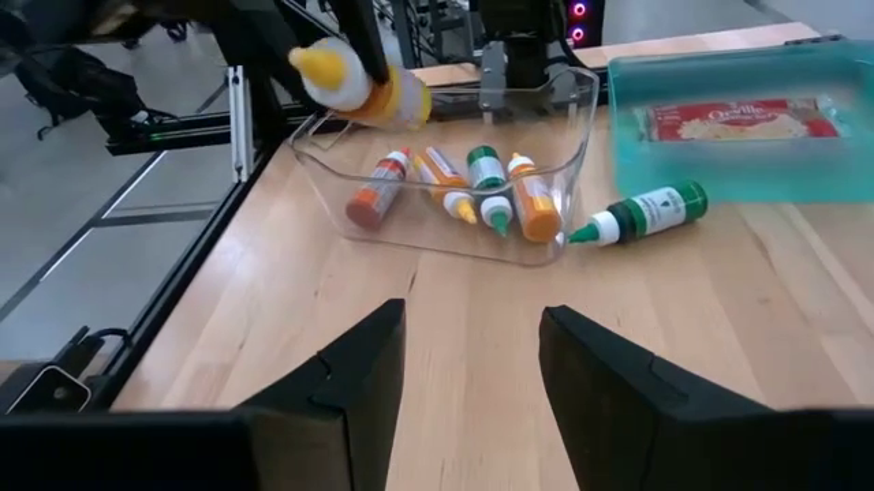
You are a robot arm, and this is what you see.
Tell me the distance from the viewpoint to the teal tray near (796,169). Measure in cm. 36.3
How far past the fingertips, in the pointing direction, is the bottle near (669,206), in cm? 25.9
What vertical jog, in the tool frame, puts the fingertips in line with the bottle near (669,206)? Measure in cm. down: 4.5
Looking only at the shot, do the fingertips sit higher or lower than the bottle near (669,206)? Lower
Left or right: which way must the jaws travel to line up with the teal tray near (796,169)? right
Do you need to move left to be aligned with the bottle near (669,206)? No
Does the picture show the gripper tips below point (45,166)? Yes
